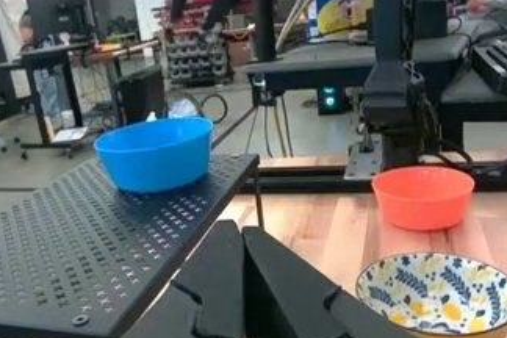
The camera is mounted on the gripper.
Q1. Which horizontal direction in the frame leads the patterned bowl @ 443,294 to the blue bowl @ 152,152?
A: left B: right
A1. A

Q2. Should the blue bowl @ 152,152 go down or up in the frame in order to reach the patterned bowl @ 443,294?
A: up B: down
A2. B

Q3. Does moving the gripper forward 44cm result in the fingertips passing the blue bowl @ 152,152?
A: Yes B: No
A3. A

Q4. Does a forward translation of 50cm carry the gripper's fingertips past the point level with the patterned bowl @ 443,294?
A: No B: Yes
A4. B

